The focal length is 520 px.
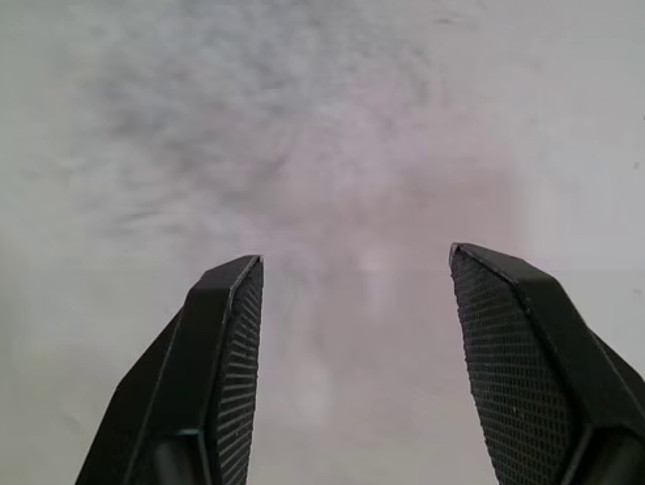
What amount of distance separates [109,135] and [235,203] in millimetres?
49

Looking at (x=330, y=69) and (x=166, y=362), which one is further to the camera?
(x=330, y=69)

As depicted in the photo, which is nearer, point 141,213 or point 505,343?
point 505,343

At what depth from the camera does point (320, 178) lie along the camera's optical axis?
0.199 meters

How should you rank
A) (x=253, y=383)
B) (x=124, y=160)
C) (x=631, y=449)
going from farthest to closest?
1. (x=124, y=160)
2. (x=253, y=383)
3. (x=631, y=449)

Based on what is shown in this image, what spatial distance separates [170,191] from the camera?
18.0 cm

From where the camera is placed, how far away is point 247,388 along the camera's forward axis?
81mm

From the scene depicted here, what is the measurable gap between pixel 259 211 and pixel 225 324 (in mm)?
121

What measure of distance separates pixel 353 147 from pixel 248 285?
0.128 m

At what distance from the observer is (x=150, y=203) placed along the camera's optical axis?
17.8cm

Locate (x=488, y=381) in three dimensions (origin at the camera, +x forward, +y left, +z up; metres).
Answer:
(0.085, -0.027, -0.023)

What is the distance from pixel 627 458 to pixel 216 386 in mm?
49

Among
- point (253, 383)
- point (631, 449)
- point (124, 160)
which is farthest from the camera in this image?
point (124, 160)

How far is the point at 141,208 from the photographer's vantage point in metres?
0.177

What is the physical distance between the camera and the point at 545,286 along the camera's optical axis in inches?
2.98

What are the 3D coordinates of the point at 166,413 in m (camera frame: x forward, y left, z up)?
(0.061, 0.019, -0.020)

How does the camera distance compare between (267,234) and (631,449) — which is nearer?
(631,449)

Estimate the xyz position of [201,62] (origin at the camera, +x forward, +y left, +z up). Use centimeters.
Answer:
(18.8, 4.5, 6.7)

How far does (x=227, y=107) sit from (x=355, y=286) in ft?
0.270

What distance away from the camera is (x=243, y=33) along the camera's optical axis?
0.638ft

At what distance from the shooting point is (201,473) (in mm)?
63

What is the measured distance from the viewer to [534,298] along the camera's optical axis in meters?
0.073
